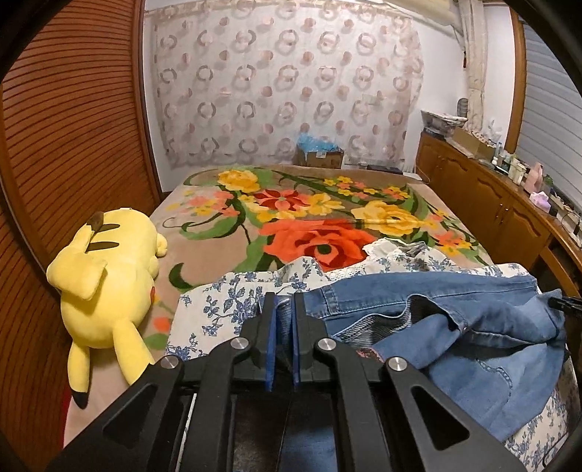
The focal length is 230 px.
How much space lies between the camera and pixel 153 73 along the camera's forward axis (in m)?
1.20

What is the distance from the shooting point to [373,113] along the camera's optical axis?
160.4 cm

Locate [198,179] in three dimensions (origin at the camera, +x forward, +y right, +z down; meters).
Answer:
(1.038, -0.453, -0.281)

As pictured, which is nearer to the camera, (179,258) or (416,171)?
(179,258)

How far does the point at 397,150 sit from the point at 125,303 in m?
2.12

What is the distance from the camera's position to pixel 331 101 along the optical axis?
1544mm

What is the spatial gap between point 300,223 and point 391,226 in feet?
1.12

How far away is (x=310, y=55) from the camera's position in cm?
130.2

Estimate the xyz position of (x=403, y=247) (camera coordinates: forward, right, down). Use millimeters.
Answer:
(623, 335, 32)

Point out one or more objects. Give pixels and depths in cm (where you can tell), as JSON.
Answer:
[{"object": "floral blanket", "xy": [321, 225], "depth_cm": 73.8}, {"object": "cardboard box", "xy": [321, 153], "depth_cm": 154.7}, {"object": "slatted wooden door", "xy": [70, 126]}, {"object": "wooden cabinet", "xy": [487, 203]}, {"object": "yellow plush toy", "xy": [107, 277], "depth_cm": 32.6}]

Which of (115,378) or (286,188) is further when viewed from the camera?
(286,188)

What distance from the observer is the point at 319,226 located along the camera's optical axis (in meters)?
0.74

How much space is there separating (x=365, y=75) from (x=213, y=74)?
3.778ft

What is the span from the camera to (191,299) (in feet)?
0.80

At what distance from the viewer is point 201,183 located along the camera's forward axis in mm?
999

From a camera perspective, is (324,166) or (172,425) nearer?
(172,425)

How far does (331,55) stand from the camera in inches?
51.40

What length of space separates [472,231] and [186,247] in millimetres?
1680
